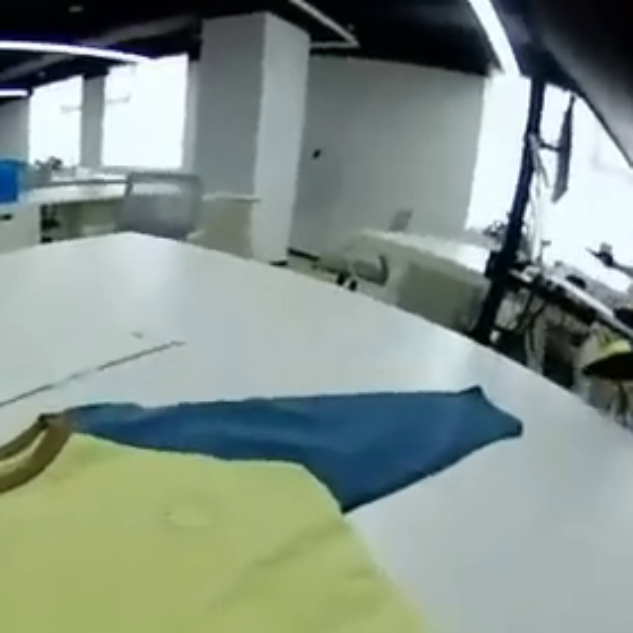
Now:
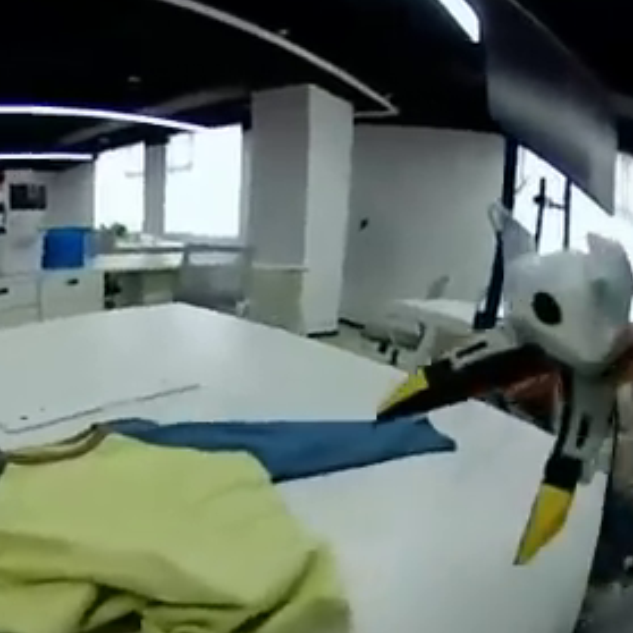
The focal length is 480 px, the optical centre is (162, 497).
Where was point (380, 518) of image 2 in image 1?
[486, 567]
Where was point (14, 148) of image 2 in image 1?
out of view
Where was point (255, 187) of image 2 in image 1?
[203, 117]
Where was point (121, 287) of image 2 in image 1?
[59, 220]
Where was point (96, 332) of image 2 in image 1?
[35, 272]
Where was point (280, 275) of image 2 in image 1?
[229, 205]
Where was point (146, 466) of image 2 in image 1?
[140, 496]
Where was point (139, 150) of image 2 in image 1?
[77, 84]
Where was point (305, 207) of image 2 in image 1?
[256, 136]
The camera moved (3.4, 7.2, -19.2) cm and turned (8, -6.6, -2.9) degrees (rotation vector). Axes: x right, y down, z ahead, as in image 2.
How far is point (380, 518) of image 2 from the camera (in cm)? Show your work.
In image 1: (486, 567)
Lens distortion: too large to triangulate
Depth by eye ≈ 41.7 cm
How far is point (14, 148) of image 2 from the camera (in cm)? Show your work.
In image 1: out of view, so can't triangulate
Depth by eye ≈ 544.8 cm
